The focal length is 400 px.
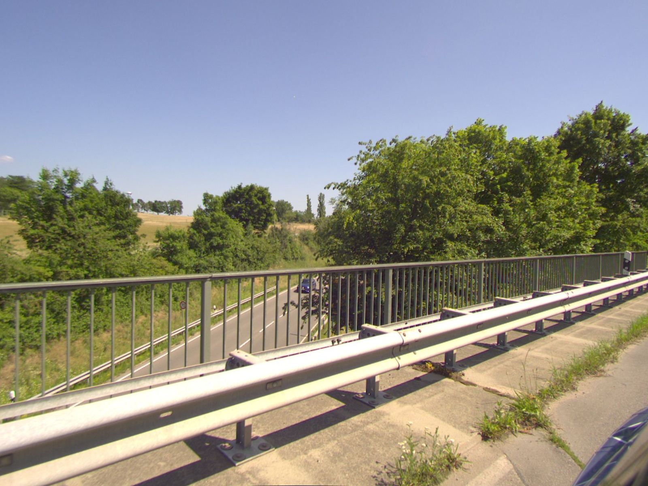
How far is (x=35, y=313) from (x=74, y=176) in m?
9.57

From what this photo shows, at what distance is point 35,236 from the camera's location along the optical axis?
27446 millimetres

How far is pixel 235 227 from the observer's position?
53006 millimetres

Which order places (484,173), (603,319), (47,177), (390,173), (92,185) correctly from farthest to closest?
1. (92,185)
2. (47,177)
3. (484,173)
4. (390,173)
5. (603,319)

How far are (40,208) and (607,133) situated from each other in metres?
34.1

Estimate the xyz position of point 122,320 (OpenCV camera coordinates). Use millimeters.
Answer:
(-14912, 5499, 28850)

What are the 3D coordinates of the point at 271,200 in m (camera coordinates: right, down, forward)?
(-8.48, -6.58, 64.00)

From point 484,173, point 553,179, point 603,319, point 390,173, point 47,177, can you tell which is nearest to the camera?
point 603,319

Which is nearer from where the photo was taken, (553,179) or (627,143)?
(553,179)

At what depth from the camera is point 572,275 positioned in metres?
10.3

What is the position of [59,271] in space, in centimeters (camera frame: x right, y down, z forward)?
(-1649, 174, 2407)

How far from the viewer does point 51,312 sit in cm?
2404

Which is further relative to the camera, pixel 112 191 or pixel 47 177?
pixel 112 191

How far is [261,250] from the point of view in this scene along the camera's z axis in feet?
185

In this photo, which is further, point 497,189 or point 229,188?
point 229,188

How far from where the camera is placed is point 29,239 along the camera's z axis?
2590 centimetres

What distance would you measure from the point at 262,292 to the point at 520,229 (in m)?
37.7

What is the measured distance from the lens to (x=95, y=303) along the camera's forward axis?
1087 inches

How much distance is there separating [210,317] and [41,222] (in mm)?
14761

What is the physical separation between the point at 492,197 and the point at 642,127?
1203 cm

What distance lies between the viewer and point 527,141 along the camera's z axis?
1551 cm

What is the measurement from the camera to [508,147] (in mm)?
17225

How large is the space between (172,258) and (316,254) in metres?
27.9
